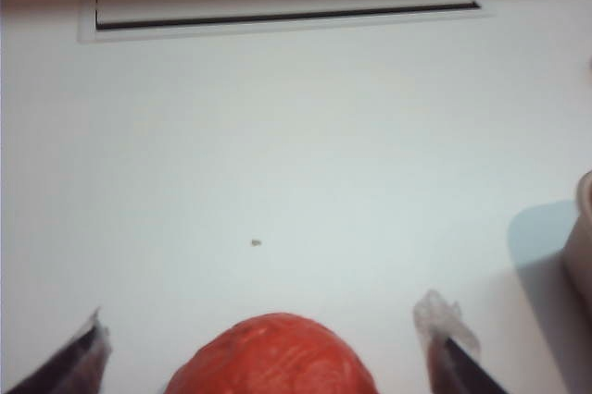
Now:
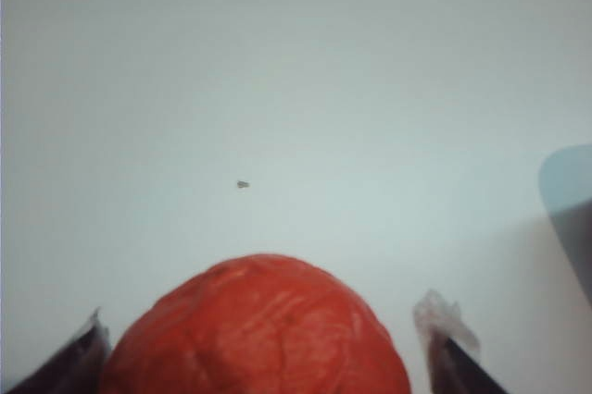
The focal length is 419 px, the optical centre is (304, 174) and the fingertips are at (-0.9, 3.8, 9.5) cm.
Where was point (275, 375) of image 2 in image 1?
out of view
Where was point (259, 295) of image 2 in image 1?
[276, 349]
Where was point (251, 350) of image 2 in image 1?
[271, 390]
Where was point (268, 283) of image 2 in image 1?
[282, 340]
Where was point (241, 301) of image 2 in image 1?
[263, 354]
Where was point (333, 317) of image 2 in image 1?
[329, 366]
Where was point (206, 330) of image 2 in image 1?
[239, 376]
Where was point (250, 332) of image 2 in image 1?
[271, 377]
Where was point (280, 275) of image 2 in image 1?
[290, 333]
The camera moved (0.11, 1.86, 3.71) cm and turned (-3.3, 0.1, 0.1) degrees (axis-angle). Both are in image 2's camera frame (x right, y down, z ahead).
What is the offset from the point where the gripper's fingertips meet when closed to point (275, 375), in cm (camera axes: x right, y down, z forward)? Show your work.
Same point in image 1: out of view, so can't triangulate
Depth by eye ≈ 7.8 cm
Right of the camera = (x − centre x) × depth ÷ focal length = (275 − 304) × 7.8 ÷ 419 = -0.5 cm
Down from the camera = (y − centre y) × depth ÷ focal length = (375 − 174) × 7.8 ÷ 419 = 3.7 cm
Offset = (right, down, depth) − fingertips = (-0.5, 3.7, 7.8) − (-0.9, 3.8, 9.5) = (0.4, -0.1, -1.7) cm
Between the fingers? yes
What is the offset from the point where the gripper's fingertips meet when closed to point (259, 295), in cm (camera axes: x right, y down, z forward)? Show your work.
Same point in image 1: (276, 349)
Lens distortion: small
Corrected for the turn = (276, 349) rotated by (3.3, -0.1, -0.1) degrees = (276, 321)
Parallax in y = 321 − 295 = 26 px
Pixels from centre = 321 − 174 = 147 px
Depth = (focal length × move down − pixels from centre × move ahead) ÷ parallax = (419 × 1.86 − 147 × 3.71) ÷ 26 = (779.34 − 545.37) ÷ 26 = 233.97 ÷ 26 = 9.0 cm
Right of the camera = (x − centre x) × depth ÷ focal length = (259 − 304) × 9.0 ÷ 419 = -1.0 cm
Down from the camera = (y − centre y) × depth ÷ focal length = (295 − 174) × 9.0 ÷ 419 = 2.6 cm
Offset = (right, down, depth) − fingertips = (-1.0, 2.6, 9.0) − (-0.9, 3.8, 9.5) = (-0.1, -1.2, -0.5) cm
Between the fingers? maybe
